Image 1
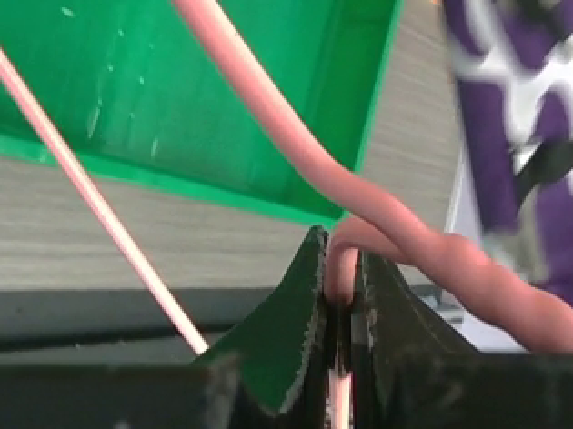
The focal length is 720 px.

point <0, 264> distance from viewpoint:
47.4 cm
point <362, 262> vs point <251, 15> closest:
Point <362, 262>
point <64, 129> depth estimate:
48.3 cm
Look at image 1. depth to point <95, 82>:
49.2 cm
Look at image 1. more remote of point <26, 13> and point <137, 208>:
Point <137, 208>
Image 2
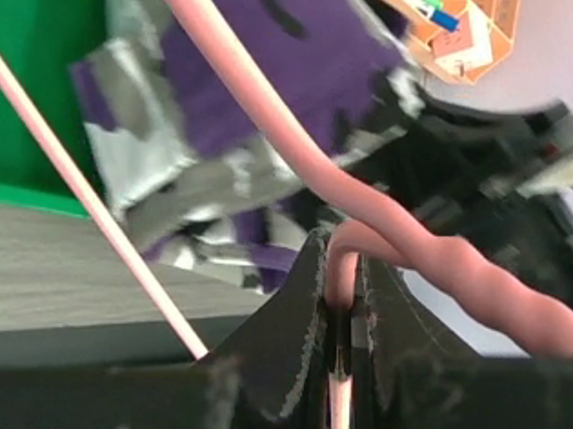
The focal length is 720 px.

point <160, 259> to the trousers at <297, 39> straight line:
18.6 cm
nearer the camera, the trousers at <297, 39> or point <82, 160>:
The trousers at <297, 39>
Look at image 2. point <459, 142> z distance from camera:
35.4 cm
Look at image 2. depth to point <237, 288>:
70.8 cm
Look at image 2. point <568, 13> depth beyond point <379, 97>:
55.4 cm
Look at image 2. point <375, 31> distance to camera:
38.0 cm
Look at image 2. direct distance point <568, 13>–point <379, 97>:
68.2 cm
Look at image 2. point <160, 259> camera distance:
48.6 cm
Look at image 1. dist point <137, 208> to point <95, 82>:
10.1 cm
